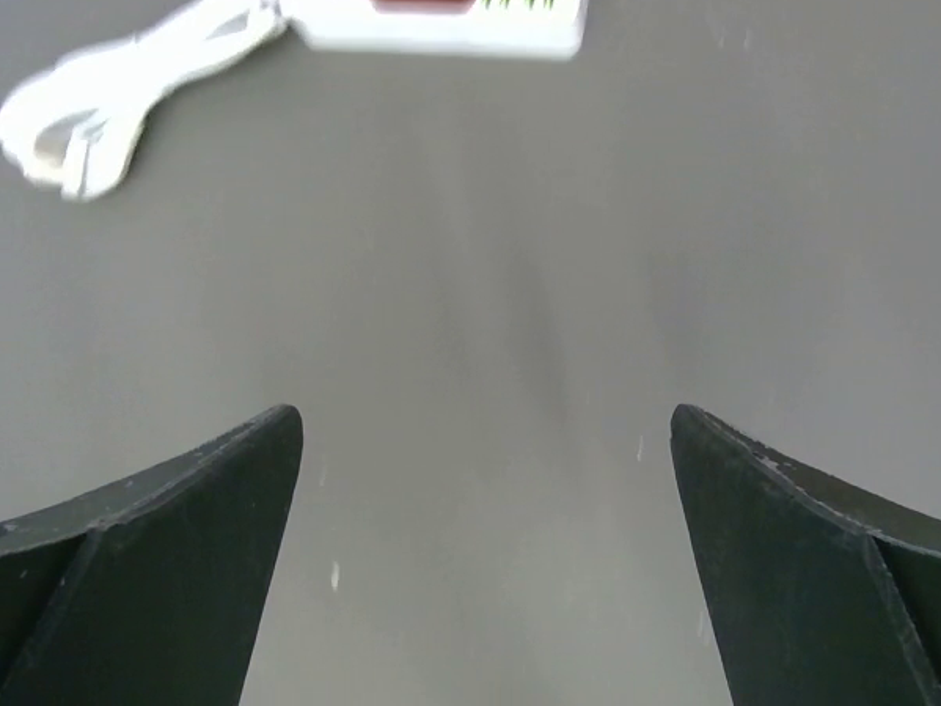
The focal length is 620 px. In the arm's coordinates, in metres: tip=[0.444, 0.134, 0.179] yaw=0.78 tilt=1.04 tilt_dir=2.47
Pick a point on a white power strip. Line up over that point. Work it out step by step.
White power strip: at (527, 13)
Where the gripper would land: (553, 426)
Offset right in the picture ≈ -0.008 m
Offset up in the picture ≈ 0.204 m
Picture right, in the arm's axes = (cos(yaw), sin(yaw)) = (cos(0.78), sin(0.78)) = (0.711, 0.703)
Picture up, in the arm's axes = (-sin(yaw), cos(yaw)) = (-0.703, 0.711)
Move = offset right × picture right + offset up × picture up = -0.008 × (0.711, 0.703) + 0.204 × (-0.703, 0.711) = (-0.149, 0.139) m
Target = tip + move = (0.444, 0.134) + (-0.149, 0.139) = (0.295, 0.273) m
Distance to move = √((-0.149)² + 0.139²) = 0.204 m
Lined up to begin with (within 0.02 m)? 0.204 ≥ 0.02, so no
